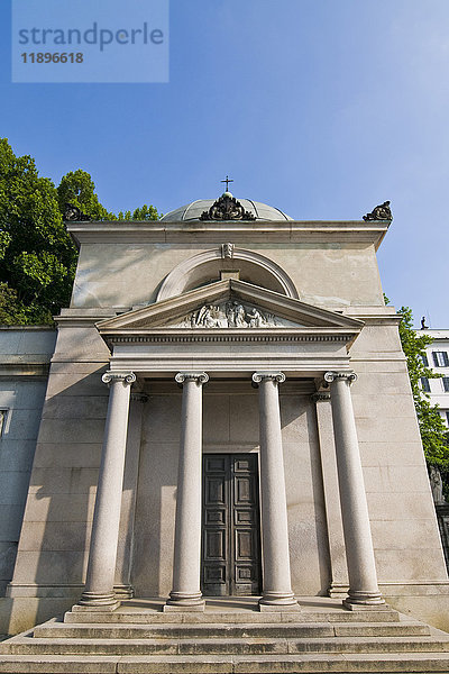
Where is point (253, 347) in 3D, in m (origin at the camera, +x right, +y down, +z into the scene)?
(0.79, 0.29, 11.64)

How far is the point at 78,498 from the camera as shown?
12.1m

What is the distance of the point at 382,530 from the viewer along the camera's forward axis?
11.8 meters

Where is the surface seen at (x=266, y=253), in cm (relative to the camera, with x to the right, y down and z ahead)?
(158, -315, 1591)

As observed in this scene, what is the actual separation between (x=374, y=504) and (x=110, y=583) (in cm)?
735

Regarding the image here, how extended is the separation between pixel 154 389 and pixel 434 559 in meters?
9.25

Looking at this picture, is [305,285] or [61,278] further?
[61,278]

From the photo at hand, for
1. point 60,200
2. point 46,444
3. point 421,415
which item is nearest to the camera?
point 46,444

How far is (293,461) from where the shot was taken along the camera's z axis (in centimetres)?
1277

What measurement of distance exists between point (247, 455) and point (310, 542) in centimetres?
294

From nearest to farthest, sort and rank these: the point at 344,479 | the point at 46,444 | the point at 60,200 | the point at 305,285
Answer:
1. the point at 344,479
2. the point at 46,444
3. the point at 305,285
4. the point at 60,200

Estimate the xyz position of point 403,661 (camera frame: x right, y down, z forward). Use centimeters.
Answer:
(311, 562, 734)

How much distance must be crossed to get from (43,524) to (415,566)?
10.3m

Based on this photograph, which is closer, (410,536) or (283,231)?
(410,536)

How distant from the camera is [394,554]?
1155 cm

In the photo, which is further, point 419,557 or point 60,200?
point 60,200

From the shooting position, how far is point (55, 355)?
45.8 feet

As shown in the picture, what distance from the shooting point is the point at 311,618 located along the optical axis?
8.92 m

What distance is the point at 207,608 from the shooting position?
9516 millimetres

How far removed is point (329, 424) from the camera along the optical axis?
12992 millimetres

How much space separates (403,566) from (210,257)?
11.4m

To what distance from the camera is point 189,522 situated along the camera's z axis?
9.81m

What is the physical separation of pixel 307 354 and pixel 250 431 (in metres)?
3.32
